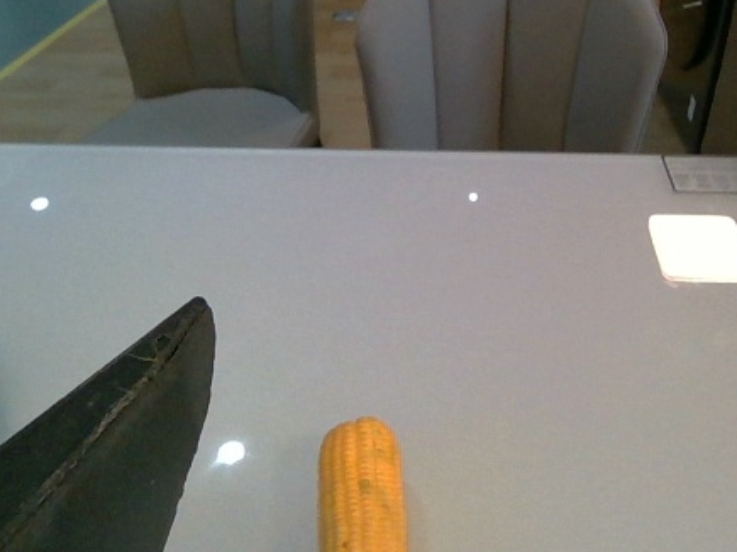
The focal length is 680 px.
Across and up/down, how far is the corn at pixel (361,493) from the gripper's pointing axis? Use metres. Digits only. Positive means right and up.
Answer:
(-0.051, -0.280)
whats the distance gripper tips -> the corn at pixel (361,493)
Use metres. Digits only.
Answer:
0.330
